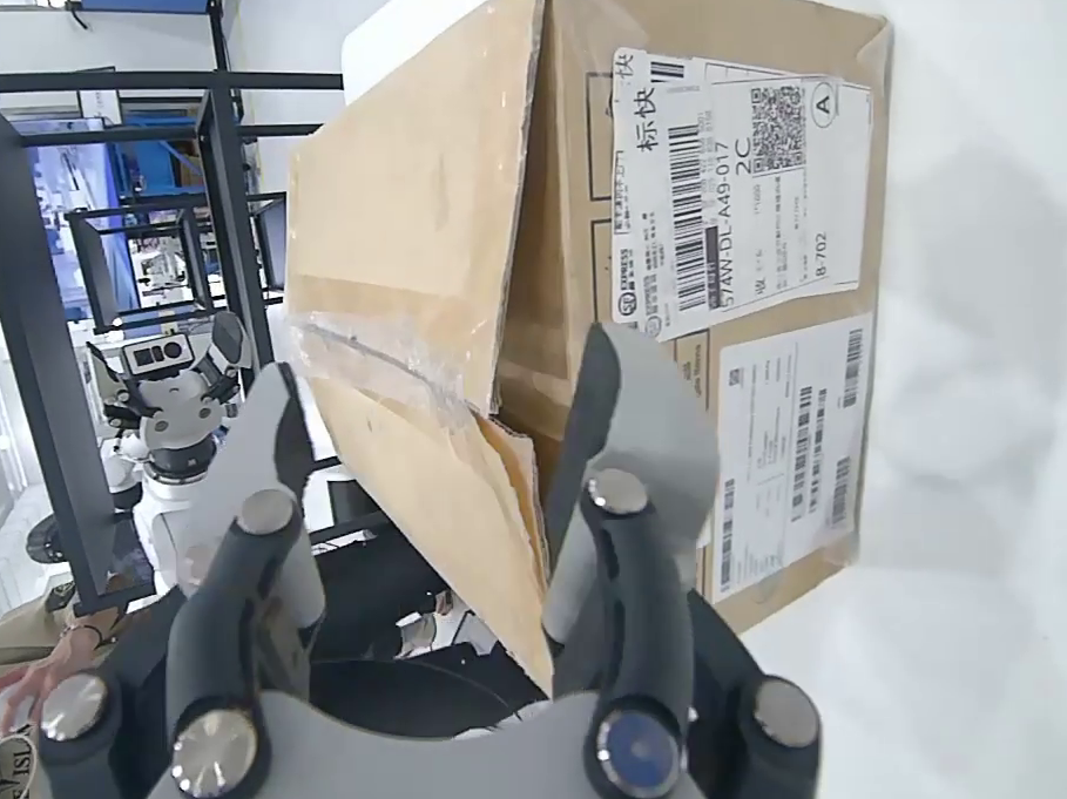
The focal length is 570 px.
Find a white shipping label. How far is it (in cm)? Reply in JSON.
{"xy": [741, 189], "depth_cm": 18.5}
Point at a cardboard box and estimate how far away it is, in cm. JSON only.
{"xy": [421, 189], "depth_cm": 20.7}
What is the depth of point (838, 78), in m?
0.197
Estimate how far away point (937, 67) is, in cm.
19.5
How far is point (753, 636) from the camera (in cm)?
32.2
